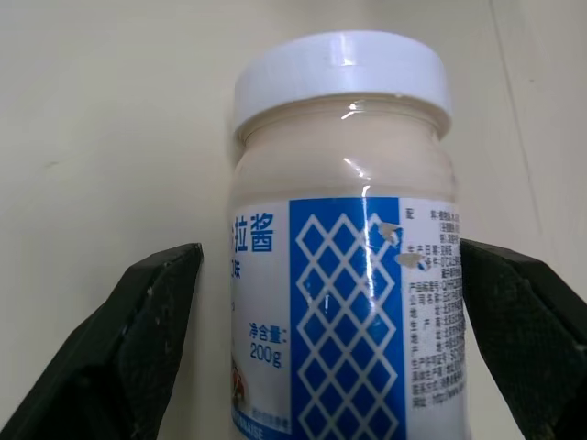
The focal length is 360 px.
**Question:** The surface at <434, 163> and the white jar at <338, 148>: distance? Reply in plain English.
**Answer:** The 3D distance between the surface at <434, 163> and the white jar at <338, 148> comes to 0.023 m.

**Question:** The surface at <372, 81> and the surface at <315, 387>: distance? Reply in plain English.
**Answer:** The estimated distance from the surface at <315, 387> to the surface at <372, 81> is 0.064 m.

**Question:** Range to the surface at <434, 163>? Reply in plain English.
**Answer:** The surface at <434, 163> appears at a camera distance of 0.080 m.

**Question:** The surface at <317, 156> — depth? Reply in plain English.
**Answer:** As far as I can tell, the surface at <317, 156> is 0.075 m from the camera.

